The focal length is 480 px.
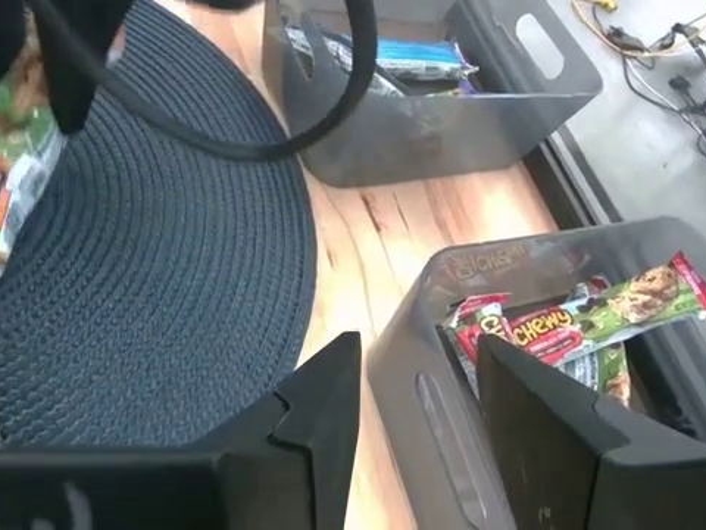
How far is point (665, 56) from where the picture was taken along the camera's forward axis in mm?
2633

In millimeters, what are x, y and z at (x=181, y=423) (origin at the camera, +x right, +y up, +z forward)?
(-69, -64, 195)

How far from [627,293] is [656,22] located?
340.2 cm

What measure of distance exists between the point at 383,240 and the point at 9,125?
18.0 centimetres

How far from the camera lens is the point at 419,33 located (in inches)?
15.30

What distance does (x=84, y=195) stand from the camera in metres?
0.232

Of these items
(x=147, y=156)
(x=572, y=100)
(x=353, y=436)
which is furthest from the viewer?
(x=572, y=100)

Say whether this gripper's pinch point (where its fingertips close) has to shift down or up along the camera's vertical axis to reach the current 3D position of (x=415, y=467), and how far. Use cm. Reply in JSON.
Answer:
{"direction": "down", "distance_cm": 6.8}

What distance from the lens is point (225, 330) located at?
0.221 m

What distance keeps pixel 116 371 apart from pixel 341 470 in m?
0.150

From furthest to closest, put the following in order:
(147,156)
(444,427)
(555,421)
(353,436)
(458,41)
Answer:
(458,41)
(147,156)
(444,427)
(353,436)
(555,421)

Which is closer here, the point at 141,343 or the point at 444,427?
the point at 444,427

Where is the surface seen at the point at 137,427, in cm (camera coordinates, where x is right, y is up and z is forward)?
(-8.4, -6.4, 18.9)

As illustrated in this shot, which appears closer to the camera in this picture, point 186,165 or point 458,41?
point 186,165

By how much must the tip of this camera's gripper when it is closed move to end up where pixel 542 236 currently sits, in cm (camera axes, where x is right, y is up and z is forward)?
(7.0, 3.2, 10.3)

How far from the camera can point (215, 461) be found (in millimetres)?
35

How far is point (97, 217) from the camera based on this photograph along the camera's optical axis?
0.750 ft

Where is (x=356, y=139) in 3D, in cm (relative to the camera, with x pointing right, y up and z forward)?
(0.2, 6.6, 25.1)

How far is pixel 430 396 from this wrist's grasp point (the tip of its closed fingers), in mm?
87

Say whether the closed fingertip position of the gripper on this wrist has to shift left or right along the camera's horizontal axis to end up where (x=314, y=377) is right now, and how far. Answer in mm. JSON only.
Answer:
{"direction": "left", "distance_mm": 22}

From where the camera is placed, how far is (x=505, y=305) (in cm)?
26.1

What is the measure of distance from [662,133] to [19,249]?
2663mm

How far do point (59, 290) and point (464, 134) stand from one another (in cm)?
22.1

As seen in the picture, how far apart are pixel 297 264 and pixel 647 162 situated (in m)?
2.289

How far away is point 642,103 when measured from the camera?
2.304 metres

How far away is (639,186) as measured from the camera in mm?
1944

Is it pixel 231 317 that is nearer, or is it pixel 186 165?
pixel 231 317
